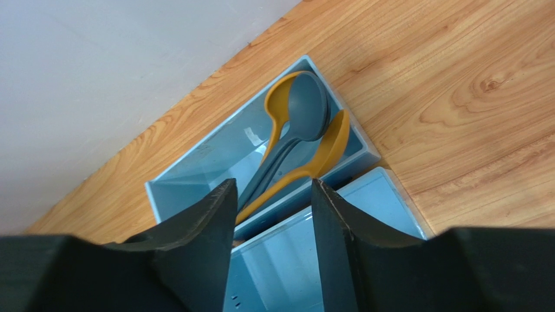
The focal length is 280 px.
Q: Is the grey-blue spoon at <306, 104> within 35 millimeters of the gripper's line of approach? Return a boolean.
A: True
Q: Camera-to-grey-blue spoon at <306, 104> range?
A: About 179 millimeters from the camera.
